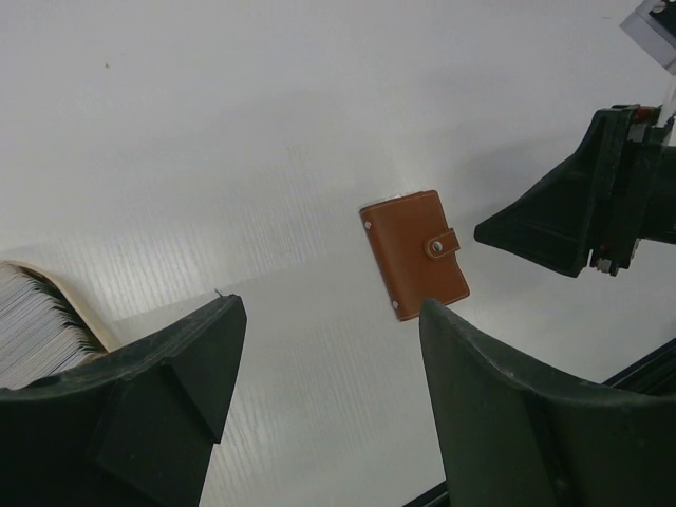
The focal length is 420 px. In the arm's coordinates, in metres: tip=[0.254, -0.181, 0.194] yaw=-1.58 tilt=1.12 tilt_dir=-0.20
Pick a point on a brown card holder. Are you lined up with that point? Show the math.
Brown card holder: at (414, 243)
Spot straight below the gripper: (251, 320)
Offset right in the image ≈ 0.136 m
Offset up in the image ≈ 0.070 m
Image right, in the arm's axes = (cos(yaw), sin(yaw)) = (cos(-1.58), sin(-1.58)) = (-0.009, -1.000)
Image up, in the arm's axes = (-sin(yaw), cos(yaw)) = (1.000, -0.009)
Move = offset right × image right + offset up × image up = 0.136 × (-0.009, -1.000) + 0.070 × (1.000, -0.009) = (0.069, -0.137) m
New position = tip + move = (0.254, -0.181) + (0.069, -0.137) = (0.323, -0.318) m
Distance to move = √(0.069² + (-0.137)²) = 0.153 m
Lined up (within 0.02 m)? 0.153 ≥ 0.02, so no
